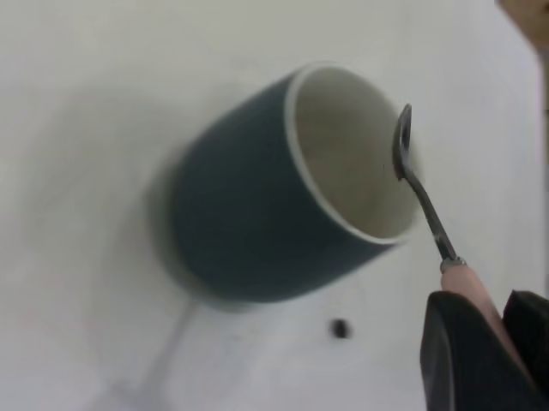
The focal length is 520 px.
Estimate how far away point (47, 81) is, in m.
0.241
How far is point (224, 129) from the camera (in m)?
0.222
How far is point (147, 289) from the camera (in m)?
0.233
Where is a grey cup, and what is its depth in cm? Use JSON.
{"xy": [288, 197], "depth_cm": 19.2}
